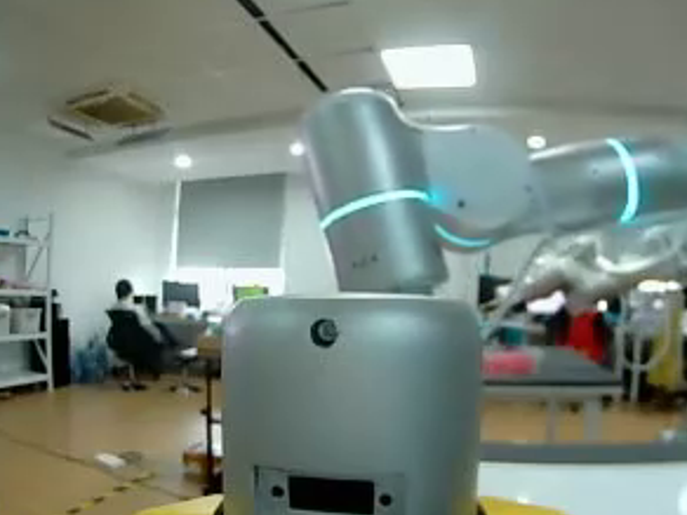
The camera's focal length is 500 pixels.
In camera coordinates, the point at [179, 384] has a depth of 16.3 feet.
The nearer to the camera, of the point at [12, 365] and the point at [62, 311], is the point at [12, 365].
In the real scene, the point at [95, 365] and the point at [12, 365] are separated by 3.5 feet, point to point.
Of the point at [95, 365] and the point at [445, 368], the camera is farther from the point at [95, 365].
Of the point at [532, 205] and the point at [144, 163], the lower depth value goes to the point at [532, 205].
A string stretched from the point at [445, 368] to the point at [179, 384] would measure 17.5 feet.
